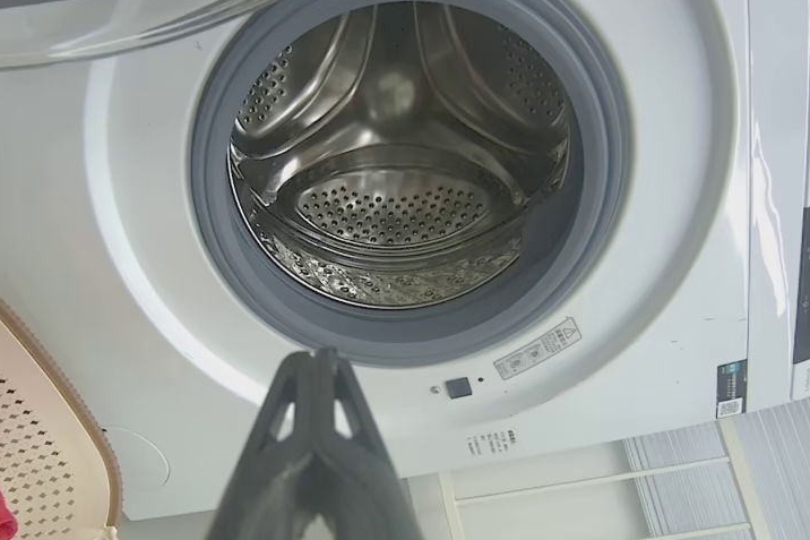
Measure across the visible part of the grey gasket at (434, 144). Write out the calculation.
Actual span ≈ 34.6 cm
Edges: (218, 271), (602, 47)
Apparent span = √((602 − 218)² + (271 − 47)²) = 445 px
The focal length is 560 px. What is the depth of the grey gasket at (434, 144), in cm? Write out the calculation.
Depth = focal length × actual span ÷ apparent span = 560 × 34.6 ÷ 445 = 43.5 cm
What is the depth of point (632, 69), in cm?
37.9
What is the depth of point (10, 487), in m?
0.56
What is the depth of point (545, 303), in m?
0.49
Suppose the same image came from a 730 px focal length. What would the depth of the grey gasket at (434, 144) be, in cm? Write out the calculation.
Depth = focal length × actual span ÷ apparent span = 730 × 34.6 ÷ 445 = 56.8 cm
